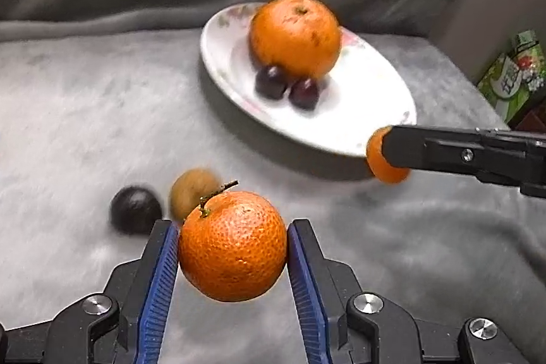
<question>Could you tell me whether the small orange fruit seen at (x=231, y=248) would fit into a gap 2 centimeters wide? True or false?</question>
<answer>false</answer>
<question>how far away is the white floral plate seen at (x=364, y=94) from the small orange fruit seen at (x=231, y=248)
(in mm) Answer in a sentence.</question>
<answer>Measured point to point, the small orange fruit seen at (x=231, y=248) and the white floral plate seen at (x=364, y=94) are 251 millimeters apart.</answer>
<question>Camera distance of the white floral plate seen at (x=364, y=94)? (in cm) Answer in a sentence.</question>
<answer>The white floral plate seen at (x=364, y=94) appears at a camera distance of 32.1 centimeters.</answer>
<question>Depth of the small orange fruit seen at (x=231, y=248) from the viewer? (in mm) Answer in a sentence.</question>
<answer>The distance from the camera to the small orange fruit seen at (x=231, y=248) is 108 millimeters.</answer>
